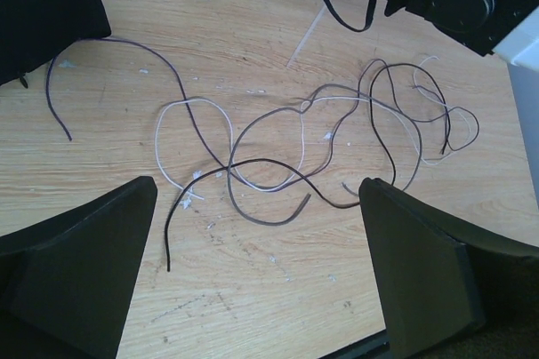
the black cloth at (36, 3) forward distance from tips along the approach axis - 177 mm.
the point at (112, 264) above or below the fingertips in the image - Below.
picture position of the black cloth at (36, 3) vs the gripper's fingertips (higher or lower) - Higher.
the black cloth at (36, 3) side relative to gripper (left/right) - Left.
